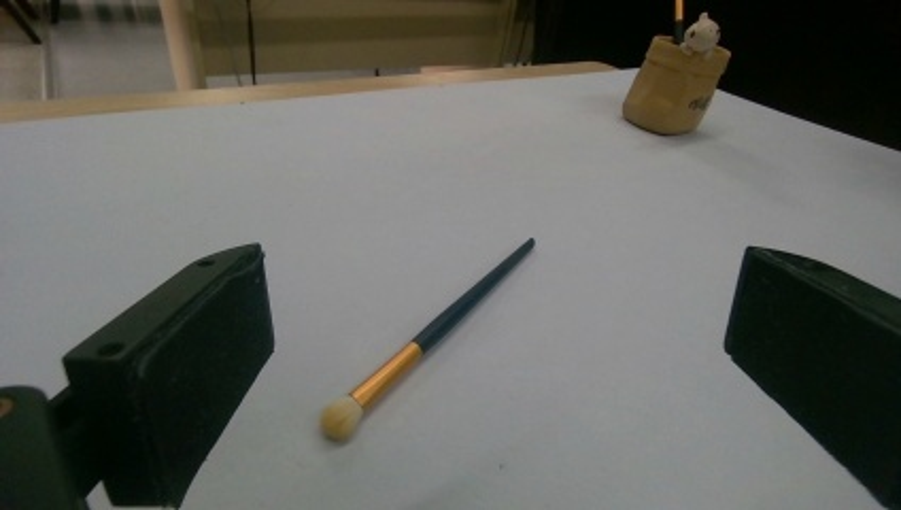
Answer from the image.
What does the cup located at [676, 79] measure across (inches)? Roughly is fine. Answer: My estimate is 3 inches.
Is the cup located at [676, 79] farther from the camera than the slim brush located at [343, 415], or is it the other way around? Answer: The cup is the more distant one.
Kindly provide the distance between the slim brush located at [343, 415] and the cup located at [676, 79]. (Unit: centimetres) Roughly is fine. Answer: Just about 42 centimetres.
